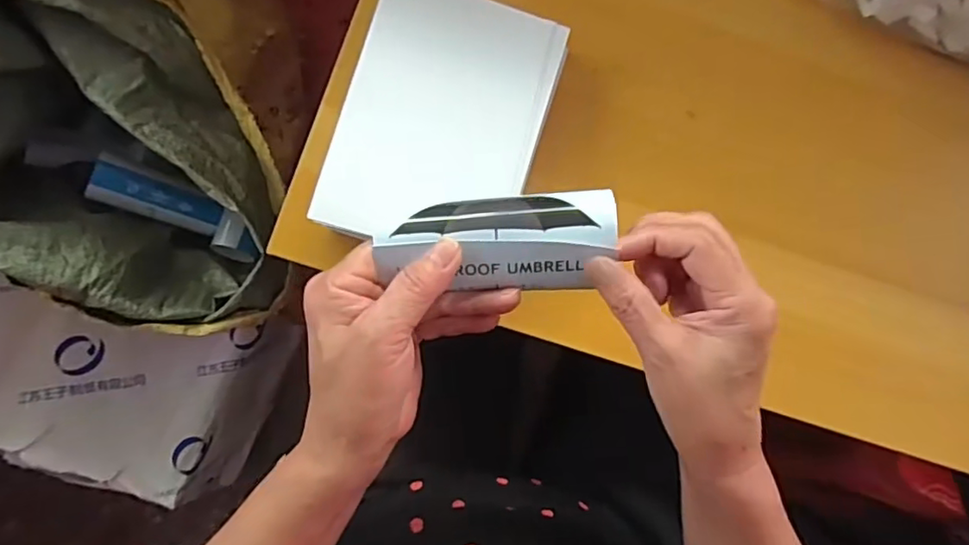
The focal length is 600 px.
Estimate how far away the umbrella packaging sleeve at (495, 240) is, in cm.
29.8
